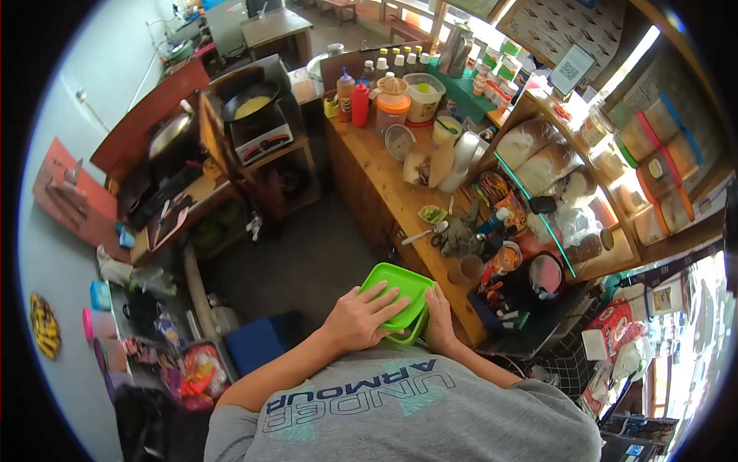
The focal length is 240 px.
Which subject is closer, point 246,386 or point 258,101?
point 246,386

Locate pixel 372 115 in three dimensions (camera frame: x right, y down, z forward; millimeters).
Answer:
(-40, -536, 932)

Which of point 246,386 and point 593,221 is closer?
point 246,386

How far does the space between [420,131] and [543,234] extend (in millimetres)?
662

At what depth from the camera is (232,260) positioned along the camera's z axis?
137.8 cm

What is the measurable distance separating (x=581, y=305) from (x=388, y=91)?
0.942 meters

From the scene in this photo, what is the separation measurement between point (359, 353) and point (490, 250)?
20.35 inches

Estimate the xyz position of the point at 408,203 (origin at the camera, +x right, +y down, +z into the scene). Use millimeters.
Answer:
(98, -126, 834)

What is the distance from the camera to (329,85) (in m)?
0.825

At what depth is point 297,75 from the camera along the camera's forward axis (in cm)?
116.5

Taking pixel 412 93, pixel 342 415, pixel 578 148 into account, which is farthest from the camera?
pixel 412 93

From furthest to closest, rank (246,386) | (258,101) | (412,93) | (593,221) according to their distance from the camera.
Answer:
1. (258,101)
2. (412,93)
3. (593,221)
4. (246,386)

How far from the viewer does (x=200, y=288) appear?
116.6cm

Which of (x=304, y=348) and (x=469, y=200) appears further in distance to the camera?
(x=469, y=200)

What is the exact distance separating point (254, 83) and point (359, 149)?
69.7 cm

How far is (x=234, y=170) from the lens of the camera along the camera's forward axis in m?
0.938

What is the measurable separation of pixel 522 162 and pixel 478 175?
0.230m

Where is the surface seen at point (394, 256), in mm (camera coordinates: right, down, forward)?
(57, 74, 1002)

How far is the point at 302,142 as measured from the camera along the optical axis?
1.064 meters

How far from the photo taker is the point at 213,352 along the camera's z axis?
0.775 metres

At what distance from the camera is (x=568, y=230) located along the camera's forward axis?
1.786ft

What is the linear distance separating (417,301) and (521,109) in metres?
0.532

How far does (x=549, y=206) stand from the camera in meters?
0.563
